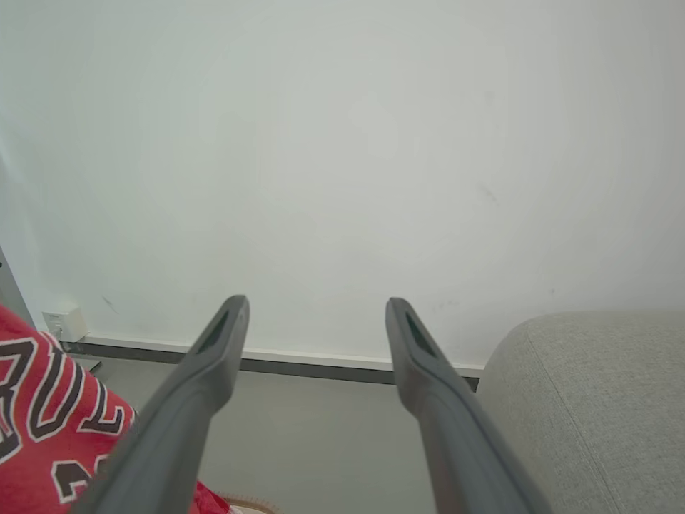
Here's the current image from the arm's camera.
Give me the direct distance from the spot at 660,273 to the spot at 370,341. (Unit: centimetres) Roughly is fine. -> 54 cm
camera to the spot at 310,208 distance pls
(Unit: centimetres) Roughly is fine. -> 68 cm
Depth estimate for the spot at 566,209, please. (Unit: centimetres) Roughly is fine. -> 61 cm
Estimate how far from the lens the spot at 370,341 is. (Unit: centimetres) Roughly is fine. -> 76 cm
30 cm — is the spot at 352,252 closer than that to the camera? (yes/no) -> No
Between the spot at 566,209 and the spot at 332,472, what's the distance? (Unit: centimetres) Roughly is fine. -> 61 cm
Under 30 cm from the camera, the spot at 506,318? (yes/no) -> No
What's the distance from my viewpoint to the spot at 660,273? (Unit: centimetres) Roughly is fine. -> 61 cm
